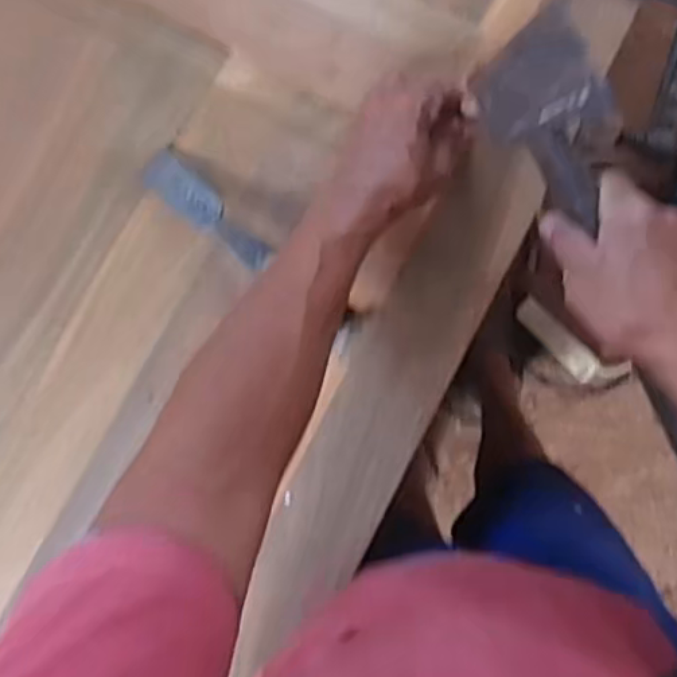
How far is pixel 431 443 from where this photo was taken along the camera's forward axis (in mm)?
1372

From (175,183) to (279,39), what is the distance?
15.0 centimetres

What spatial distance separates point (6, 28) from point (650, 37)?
0.554 metres

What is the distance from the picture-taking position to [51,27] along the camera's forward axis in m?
0.635

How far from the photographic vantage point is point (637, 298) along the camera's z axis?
452 mm

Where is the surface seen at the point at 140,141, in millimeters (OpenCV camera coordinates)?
(-167, -171, 642)

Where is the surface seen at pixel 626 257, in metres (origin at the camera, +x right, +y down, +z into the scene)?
(0.175, -0.051, 0.454)

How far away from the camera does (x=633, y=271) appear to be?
1.484 feet

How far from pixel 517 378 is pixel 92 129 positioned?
0.881 m

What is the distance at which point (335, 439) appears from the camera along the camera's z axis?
64.6 cm

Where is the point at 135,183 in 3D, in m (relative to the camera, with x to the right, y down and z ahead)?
(-0.170, -0.136, 0.647)

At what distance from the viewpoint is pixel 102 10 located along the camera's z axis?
0.629 metres

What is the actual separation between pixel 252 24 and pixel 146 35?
0.307ft

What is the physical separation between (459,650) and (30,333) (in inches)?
17.43

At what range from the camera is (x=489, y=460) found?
44.44 inches

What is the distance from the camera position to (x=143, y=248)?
0.650 metres

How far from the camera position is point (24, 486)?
2.242ft
